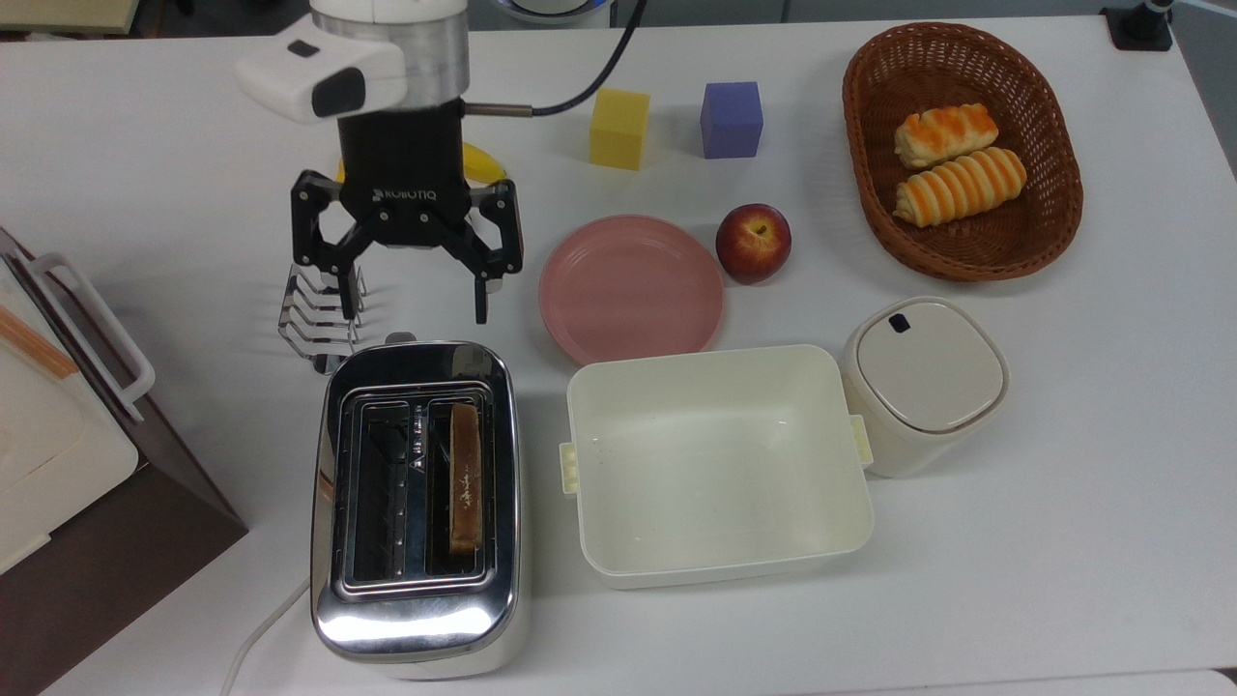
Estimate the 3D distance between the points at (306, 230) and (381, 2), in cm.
17.2
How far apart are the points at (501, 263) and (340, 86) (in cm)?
16.6
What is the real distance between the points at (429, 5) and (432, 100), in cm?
6.0
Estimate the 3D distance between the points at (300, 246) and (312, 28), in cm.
15.2
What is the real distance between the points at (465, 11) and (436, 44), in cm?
3.0
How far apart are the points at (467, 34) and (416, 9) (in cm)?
4.4
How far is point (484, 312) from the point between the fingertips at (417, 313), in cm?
5.0
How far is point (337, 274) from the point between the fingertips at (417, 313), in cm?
6.3
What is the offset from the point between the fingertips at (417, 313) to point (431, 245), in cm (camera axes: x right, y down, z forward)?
2.0, -4.4, -4.4
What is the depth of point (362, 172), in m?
0.522
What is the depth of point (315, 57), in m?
0.455
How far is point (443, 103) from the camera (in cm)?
54.2
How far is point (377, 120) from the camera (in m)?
0.499
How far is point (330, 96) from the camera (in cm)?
45.7
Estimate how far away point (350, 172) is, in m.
0.530
